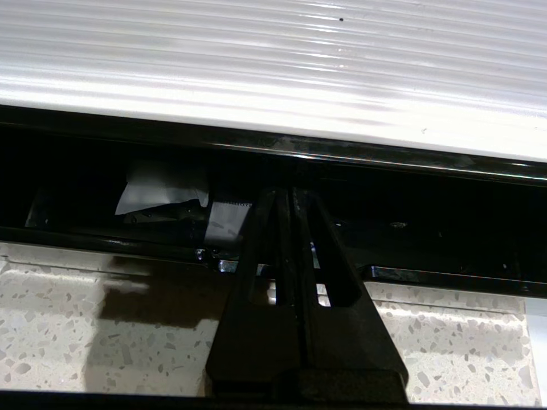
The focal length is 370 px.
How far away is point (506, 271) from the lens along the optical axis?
15.1cm

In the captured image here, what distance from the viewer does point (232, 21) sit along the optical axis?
114 millimetres

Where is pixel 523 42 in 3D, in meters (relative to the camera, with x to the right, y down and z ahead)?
(0.079, -0.052, 0.121)

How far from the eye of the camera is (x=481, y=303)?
12.4 cm

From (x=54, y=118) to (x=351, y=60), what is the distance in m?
0.09

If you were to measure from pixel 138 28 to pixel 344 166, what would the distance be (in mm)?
74

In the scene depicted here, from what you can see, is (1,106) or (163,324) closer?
(1,106)

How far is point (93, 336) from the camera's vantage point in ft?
0.46

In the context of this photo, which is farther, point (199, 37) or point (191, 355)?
point (191, 355)

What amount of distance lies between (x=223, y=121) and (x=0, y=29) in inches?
2.91

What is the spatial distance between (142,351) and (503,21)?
17.1cm

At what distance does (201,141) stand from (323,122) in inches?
1.33

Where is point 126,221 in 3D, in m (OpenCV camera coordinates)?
(-0.059, 0.007, 0.145)

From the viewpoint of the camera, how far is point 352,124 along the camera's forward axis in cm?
10.4

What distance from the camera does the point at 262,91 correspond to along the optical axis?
105 mm

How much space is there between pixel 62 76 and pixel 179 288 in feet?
0.28

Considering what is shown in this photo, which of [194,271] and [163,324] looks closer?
[194,271]

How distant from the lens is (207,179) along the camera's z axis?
0.12 m

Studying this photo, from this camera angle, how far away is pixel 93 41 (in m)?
0.11

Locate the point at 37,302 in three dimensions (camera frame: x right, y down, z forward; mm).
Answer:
(-93, 39, 141)

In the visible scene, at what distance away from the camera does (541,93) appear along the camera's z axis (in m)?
0.11
